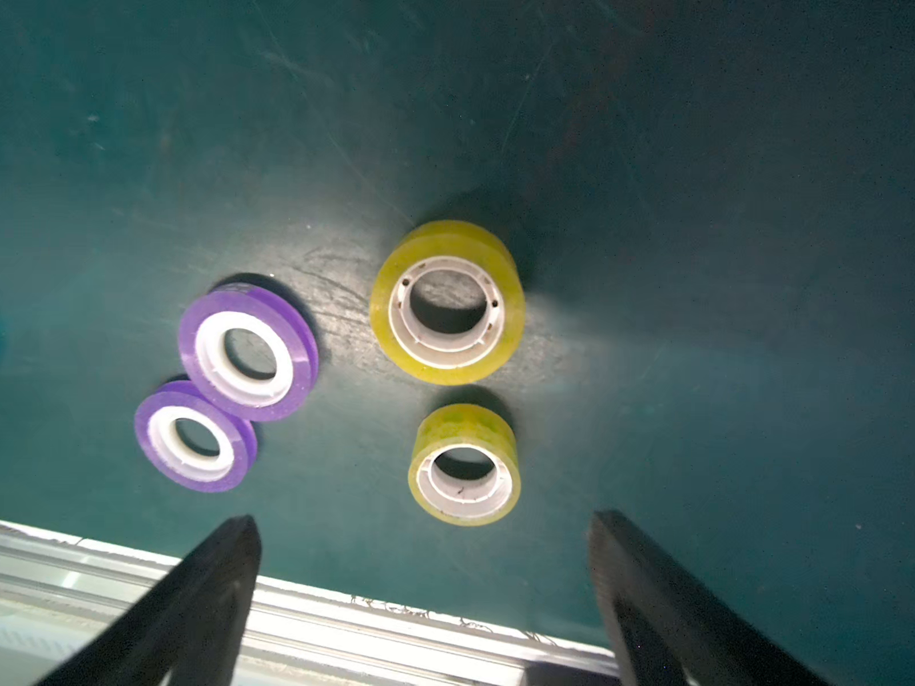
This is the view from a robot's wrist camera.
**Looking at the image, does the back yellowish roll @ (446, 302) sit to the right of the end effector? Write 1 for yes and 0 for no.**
1

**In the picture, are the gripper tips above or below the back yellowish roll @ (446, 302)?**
below

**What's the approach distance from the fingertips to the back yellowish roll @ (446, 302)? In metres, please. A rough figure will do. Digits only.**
0.07

